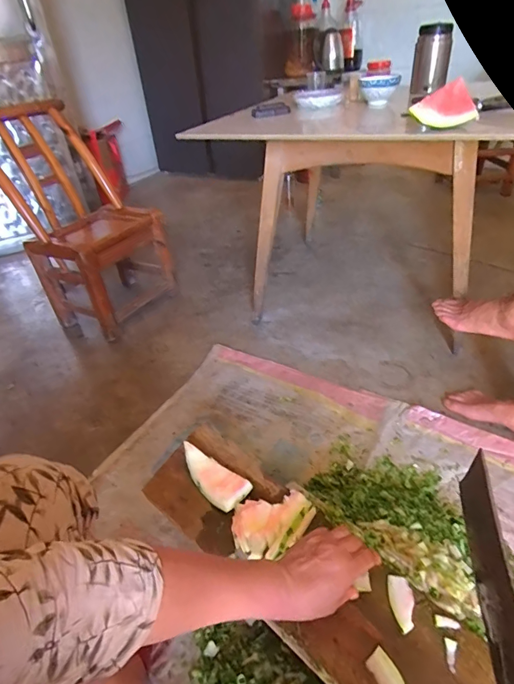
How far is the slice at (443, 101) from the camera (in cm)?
82.7
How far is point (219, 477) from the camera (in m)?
0.63
